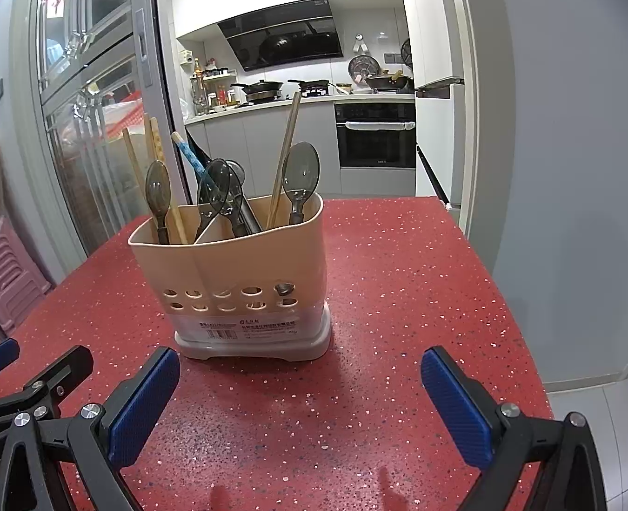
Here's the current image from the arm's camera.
(1) Which is the closer of the two, the spot at (420, 98) or the spot at (87, 441)?
Solution: The spot at (87, 441).
(2) I'd like the distance from the camera to the spot at (230, 231). Say it as you would aloud.
Solution: Twenty-five centimetres.
(3) Relative to the camera, is the spot at (268, 187) farther off than the spot at (127, 370)? Reply YES or NO.
Solution: YES.
(4) Given 10 centimetres, is the spot at (455, 317) nearer the camera than that? Reply YES or NO.
Solution: NO.
(5) How distant is the spot at (127, 370) from the spot at (95, 167)? Say it as you would aloud.
Solution: Seventy-eight centimetres.
(6) Looking at this photo, what's the depth of the spot at (95, 167)? Say it as you would aloud.
Solution: Sixty-eight centimetres.
